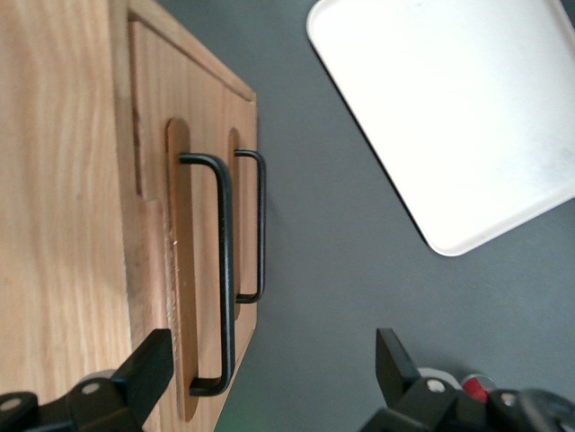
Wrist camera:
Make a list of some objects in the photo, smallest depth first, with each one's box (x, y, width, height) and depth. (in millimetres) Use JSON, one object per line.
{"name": "wooden cabinet", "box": [0, 0, 257, 431], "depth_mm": 170}
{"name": "white tray", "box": [307, 0, 268, 256], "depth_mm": 450}
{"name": "red and white object", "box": [461, 374, 36, 29], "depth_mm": 502}

